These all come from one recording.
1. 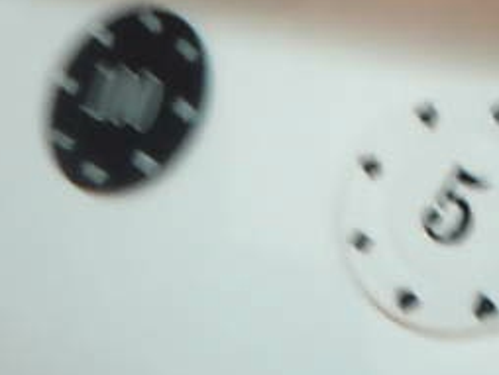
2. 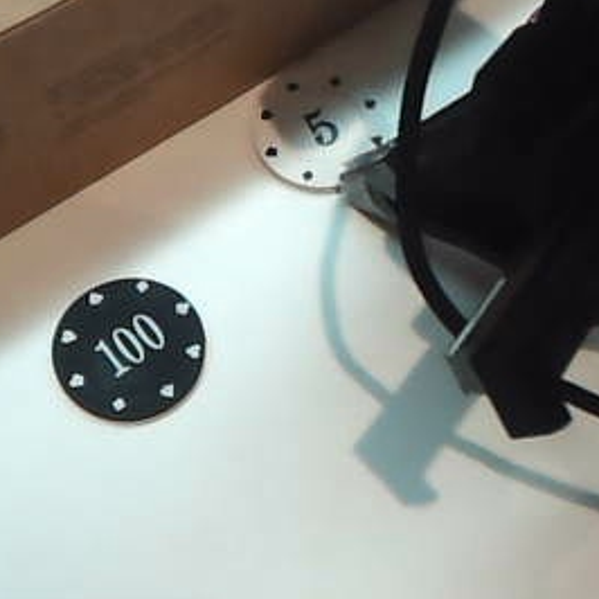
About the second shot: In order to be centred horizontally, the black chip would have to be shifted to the right.
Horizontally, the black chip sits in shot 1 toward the left.
